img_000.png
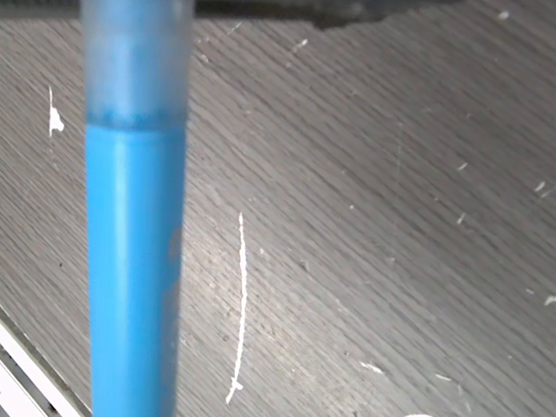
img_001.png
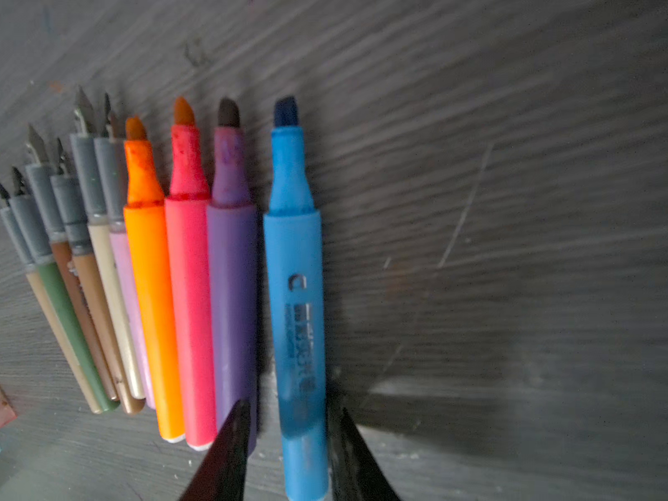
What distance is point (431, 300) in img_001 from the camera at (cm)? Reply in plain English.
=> It's 8.0 cm away.
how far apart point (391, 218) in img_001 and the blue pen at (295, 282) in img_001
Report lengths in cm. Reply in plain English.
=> I'd say 3.0 cm.
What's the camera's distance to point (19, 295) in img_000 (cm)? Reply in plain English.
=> About 21.5 cm from the camera.
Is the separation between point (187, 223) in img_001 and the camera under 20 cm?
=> Yes
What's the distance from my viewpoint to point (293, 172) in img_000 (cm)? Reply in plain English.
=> The depth is 18.6 cm.
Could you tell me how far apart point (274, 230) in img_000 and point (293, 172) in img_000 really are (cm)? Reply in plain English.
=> My estimate is 2.2 cm.
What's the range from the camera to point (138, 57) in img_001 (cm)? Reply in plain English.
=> Somewhere near 8.3 cm.
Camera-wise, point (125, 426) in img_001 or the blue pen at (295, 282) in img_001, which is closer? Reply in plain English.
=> The blue pen at (295, 282) in img_001.
